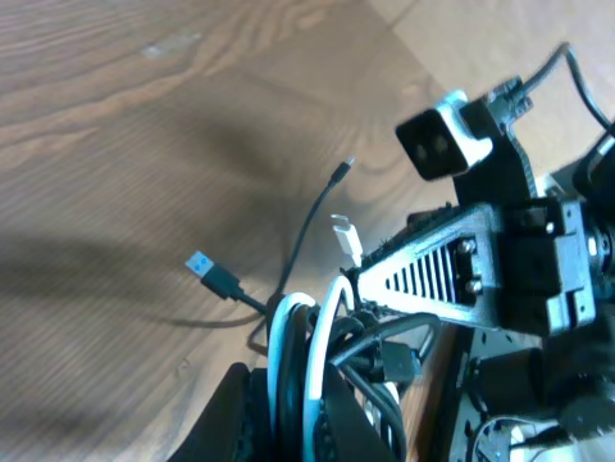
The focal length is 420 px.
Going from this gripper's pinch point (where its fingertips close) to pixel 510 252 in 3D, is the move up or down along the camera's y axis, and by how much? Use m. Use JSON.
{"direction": "up", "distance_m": 0.023}

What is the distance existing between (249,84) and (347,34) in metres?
0.299

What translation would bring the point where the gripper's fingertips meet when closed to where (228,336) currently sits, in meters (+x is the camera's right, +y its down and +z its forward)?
(-0.052, 0.045, 0.212)

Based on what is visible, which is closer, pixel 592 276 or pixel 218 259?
pixel 592 276

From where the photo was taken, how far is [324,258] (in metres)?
0.405

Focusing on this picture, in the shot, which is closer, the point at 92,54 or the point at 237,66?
the point at 92,54

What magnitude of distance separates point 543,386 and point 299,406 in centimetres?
32.6

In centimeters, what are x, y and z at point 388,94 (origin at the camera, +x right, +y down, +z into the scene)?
(12.8, -21.7, 66.8)

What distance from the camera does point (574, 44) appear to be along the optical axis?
2.221 ft

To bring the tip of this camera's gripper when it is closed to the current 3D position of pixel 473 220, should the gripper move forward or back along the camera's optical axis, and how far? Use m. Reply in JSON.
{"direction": "forward", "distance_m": 0.116}

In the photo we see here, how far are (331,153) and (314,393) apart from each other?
0.439 metres

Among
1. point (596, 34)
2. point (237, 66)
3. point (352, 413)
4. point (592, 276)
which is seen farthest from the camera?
point (596, 34)

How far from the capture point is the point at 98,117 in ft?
1.055

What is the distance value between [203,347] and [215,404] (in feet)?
0.773

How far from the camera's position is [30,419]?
21.2 cm

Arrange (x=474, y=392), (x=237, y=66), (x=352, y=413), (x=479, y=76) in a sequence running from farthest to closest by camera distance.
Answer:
1. (x=479, y=76)
2. (x=237, y=66)
3. (x=474, y=392)
4. (x=352, y=413)

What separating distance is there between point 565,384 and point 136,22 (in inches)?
18.98

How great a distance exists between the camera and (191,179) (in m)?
0.351

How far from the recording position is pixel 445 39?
2.471 ft

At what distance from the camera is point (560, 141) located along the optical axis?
2.416 feet

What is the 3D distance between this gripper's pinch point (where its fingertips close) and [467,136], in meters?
0.180

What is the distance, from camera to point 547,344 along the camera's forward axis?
330mm

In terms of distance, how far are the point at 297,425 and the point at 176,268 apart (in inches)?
9.85

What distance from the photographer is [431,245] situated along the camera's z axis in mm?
203

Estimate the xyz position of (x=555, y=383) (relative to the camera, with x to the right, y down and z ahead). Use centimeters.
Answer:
(18.2, 11.2, 31.4)

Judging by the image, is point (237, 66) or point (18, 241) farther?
point (237, 66)

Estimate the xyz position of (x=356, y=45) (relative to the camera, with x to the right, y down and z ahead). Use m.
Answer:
(0.079, -0.301, 0.679)
